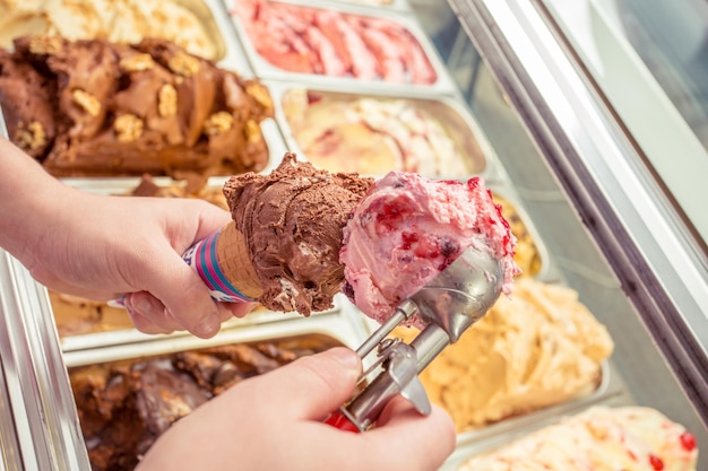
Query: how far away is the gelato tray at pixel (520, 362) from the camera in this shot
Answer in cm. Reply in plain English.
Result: The distance between the lens and the gelato tray at pixel (520, 362) is 82 cm.
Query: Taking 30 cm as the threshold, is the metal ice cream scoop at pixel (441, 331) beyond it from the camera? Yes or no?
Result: yes
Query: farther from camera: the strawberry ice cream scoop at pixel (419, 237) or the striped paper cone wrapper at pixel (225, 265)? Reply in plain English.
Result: Of the strawberry ice cream scoop at pixel (419, 237) and the striped paper cone wrapper at pixel (225, 265), the one farther from the camera is the striped paper cone wrapper.
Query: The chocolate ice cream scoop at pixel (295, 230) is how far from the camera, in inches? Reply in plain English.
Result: The chocolate ice cream scoop at pixel (295, 230) is at a depth of 20 in.
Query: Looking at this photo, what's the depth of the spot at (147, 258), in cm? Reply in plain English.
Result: From the viewpoint of this photo, the spot at (147, 258) is 57 cm away.
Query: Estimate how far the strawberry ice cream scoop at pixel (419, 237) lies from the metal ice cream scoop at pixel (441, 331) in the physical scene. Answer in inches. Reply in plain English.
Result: The metal ice cream scoop at pixel (441, 331) and the strawberry ice cream scoop at pixel (419, 237) are 2 in apart.
